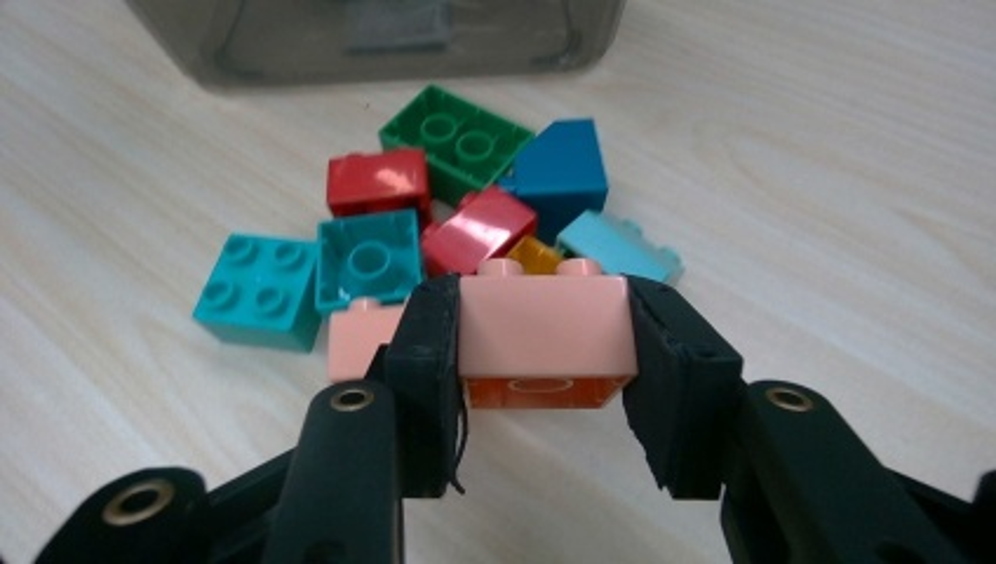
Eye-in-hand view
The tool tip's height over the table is 5 centimeters.
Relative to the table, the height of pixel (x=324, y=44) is 2 centimeters.
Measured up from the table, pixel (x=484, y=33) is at 2 centimeters.
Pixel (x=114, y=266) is 0 centimeters above the table.
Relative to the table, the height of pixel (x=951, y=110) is 0 centimeters.
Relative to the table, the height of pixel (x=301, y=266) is 2 centimeters.
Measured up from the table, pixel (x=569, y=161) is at 3 centimeters.
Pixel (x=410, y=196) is 3 centimeters above the table.
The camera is 16 centimeters above the table.
